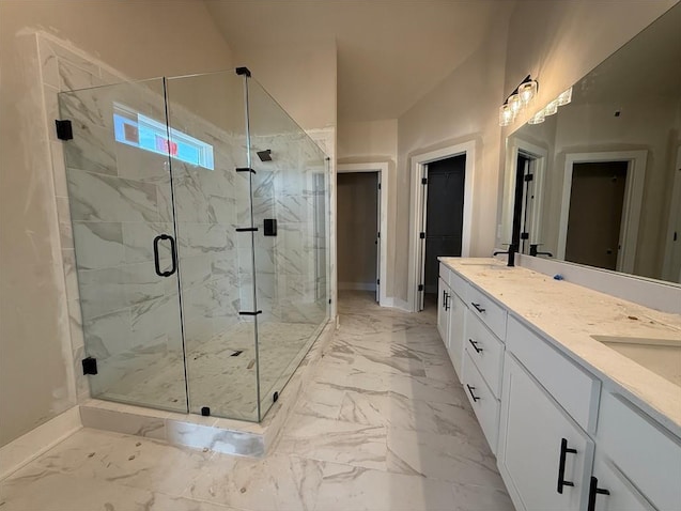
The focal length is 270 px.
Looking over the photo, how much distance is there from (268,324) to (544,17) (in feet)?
9.87

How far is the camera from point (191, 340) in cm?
229

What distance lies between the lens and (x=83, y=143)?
4.97 feet

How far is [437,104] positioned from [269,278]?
2.63m

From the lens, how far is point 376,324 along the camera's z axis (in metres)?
3.18

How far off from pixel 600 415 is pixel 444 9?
9.58 ft

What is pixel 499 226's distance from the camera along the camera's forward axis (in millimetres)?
2427

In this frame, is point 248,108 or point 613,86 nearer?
point 613,86

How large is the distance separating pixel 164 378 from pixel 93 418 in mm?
379

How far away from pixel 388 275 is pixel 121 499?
3253 mm

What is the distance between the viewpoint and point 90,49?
5.07 ft

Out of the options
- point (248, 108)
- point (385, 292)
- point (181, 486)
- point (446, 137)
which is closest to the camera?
point (181, 486)

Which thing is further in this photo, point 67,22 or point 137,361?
point 137,361

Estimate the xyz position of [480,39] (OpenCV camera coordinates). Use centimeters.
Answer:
(128, -197, 249)

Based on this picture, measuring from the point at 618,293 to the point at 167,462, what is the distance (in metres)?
2.19

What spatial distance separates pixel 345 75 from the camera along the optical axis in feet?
10.1

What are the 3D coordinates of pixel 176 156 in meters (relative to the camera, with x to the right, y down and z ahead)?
(-1.27, -0.77, 2.13)

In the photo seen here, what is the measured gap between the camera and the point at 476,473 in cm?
124

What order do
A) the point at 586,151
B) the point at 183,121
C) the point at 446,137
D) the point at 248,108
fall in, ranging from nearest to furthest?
1. the point at 586,151
2. the point at 248,108
3. the point at 183,121
4. the point at 446,137

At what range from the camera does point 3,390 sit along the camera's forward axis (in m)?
1.22

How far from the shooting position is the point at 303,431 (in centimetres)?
148

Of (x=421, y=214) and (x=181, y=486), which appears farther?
(x=421, y=214)

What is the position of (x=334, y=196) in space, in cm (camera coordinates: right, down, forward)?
(-6, -62, 284)
